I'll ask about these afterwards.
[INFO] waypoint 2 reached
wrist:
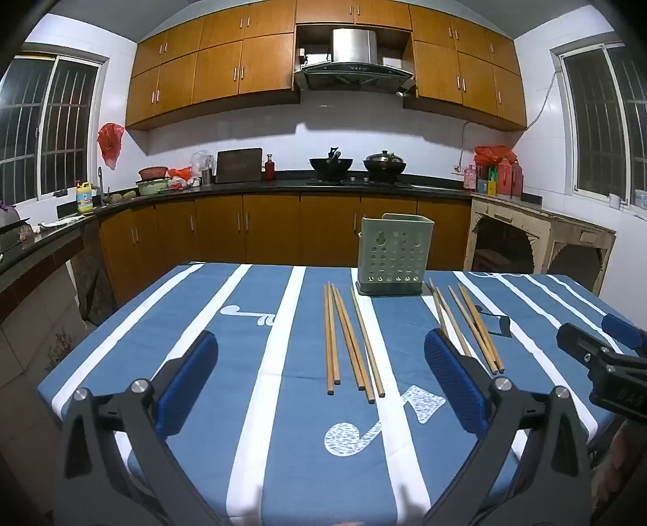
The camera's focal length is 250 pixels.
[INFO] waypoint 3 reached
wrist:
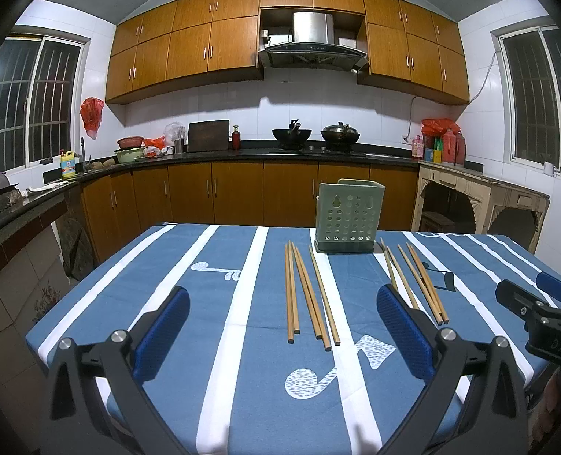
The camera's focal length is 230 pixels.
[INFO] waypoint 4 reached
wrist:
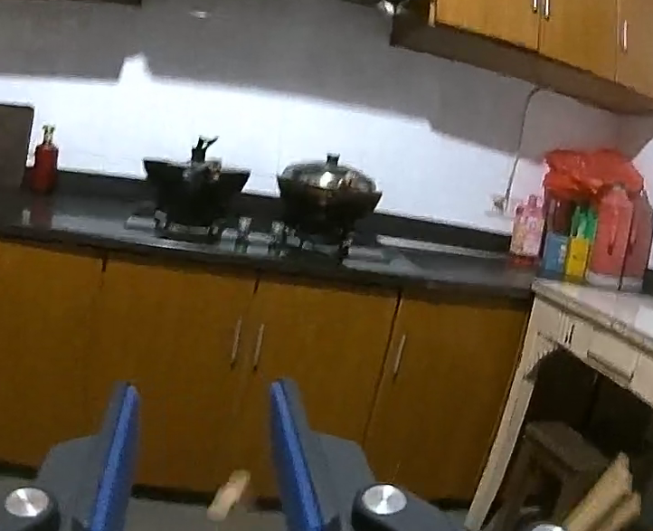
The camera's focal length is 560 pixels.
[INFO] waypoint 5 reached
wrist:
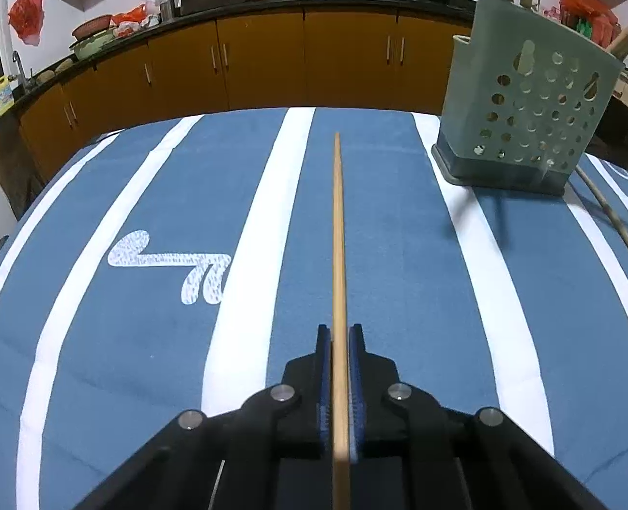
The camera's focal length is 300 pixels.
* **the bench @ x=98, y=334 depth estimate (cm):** 13.2
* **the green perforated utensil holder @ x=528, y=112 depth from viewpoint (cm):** 14.7
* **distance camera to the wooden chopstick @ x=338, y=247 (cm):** 15.5
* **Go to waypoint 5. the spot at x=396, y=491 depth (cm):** 8.2
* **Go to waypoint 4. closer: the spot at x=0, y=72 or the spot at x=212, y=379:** spot at x=212, y=379
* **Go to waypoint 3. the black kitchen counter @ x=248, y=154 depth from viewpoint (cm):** 154.7
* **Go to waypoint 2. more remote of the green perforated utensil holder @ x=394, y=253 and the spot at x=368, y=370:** green perforated utensil holder @ x=394, y=253
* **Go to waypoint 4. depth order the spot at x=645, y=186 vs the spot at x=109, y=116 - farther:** spot at x=645, y=186
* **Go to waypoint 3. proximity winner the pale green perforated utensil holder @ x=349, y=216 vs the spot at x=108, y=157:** pale green perforated utensil holder @ x=349, y=216
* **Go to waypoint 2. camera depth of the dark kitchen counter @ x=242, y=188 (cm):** 150.8
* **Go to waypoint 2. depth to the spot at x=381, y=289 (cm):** 45.7
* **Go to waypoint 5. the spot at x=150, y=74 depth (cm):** 110.5
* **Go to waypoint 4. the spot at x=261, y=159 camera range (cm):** 185.7
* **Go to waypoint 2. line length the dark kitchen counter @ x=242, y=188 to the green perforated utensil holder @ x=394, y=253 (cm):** 134.3
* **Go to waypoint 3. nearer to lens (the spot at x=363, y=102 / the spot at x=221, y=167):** spot at x=221, y=167
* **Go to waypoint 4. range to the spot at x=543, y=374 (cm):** 153.9
